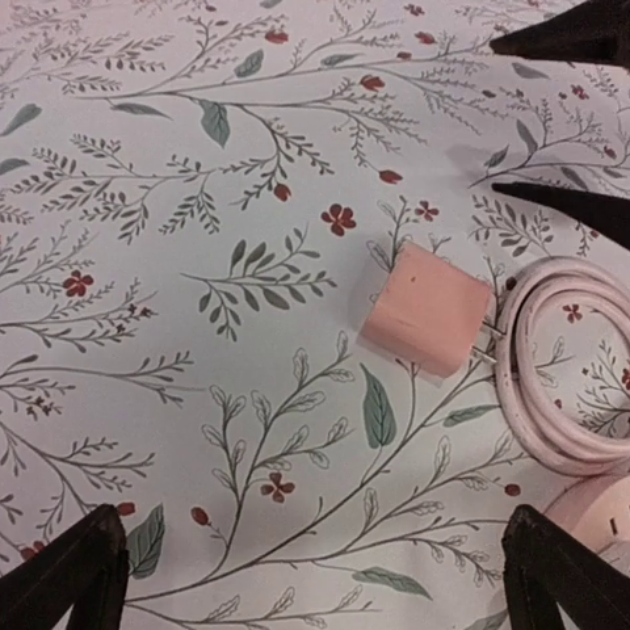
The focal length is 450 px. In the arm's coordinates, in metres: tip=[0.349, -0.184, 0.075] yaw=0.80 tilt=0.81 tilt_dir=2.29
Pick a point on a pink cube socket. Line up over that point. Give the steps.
Pink cube socket: at (427, 315)
Spot straight below the gripper: (297, 513)
Offset right in the picture ≈ 0.047 m
Offset up in the picture ≈ 0.075 m
Picture right, in the arm's axes = (cos(yaw), sin(yaw)) = (cos(0.80), sin(0.80)) = (0.697, 0.717)
Picture up, in the arm's axes = (-sin(yaw), cos(yaw)) = (-0.717, 0.697)
Move = offset right · picture right + offset up · picture up = 0.047 · (0.697, 0.717) + 0.075 · (-0.717, 0.697) = (-0.021, 0.086) m
Goal = tip + move = (0.349, -0.184) + (-0.021, 0.086) = (0.328, -0.098) m
Length of the move = √((-0.021)² + 0.086²) = 0.089 m
Lined up before moving (within 0.02 m)? 0.089 ≥ 0.02, so no
